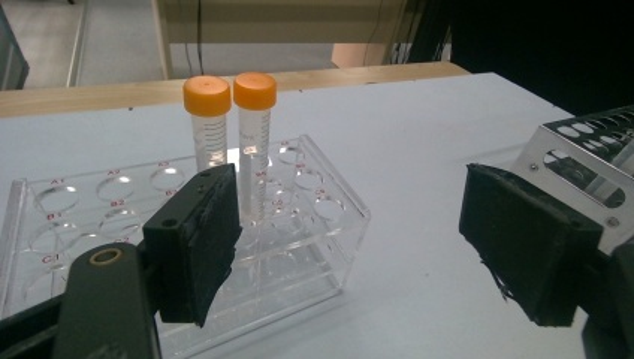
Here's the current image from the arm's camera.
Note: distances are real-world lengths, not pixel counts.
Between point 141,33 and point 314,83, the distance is 238.9 cm.
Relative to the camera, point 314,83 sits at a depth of 49.6 cm.
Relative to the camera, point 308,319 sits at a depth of 19.7 cm.
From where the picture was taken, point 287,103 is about 39.5 cm away.
